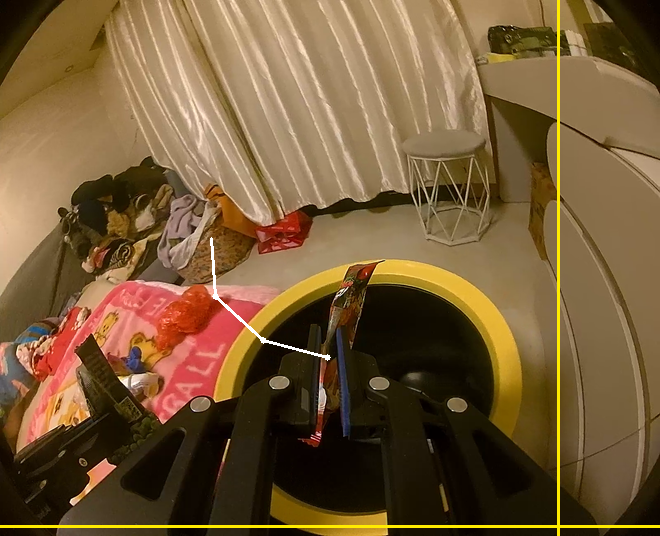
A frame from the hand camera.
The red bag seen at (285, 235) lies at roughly 5.0 ft from the camera.
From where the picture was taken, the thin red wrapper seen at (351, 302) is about 0.4 ft away.
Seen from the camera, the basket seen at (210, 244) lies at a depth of 4.6 ft.
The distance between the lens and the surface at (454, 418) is 0.2 ft.
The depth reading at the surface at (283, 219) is 5.0 ft.
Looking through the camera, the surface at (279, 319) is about 0.9 ft away.
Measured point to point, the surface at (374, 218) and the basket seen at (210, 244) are 3.2 ft apart.
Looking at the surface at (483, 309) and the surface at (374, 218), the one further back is the surface at (374, 218).
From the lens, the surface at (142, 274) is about 4.6 ft away.
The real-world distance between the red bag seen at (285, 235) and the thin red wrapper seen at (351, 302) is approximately 4.7 ft.
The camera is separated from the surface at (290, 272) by 4.4 ft.
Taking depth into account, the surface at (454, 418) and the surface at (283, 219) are 5.1 ft apart.
